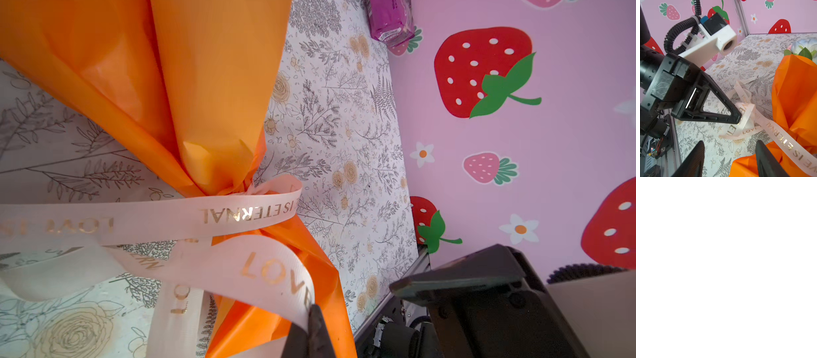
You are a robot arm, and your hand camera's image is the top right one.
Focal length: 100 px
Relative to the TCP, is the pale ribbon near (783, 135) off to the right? yes
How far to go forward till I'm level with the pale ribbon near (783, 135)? 2.3 inches
